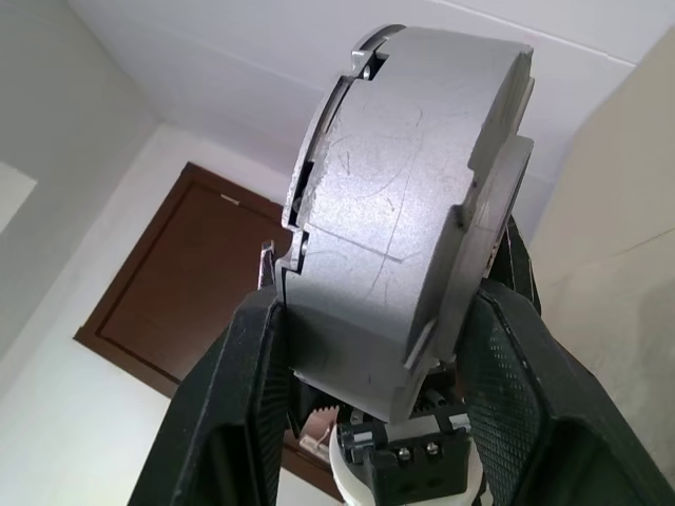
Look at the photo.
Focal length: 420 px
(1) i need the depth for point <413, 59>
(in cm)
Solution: 8.6 cm
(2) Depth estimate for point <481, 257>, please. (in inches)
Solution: 3.2 in
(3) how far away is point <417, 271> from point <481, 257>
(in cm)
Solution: 1.7 cm
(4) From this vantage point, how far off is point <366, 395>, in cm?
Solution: 8.6 cm
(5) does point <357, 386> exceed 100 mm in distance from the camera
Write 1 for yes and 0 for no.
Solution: 0
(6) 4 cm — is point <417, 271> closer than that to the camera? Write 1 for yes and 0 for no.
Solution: 0
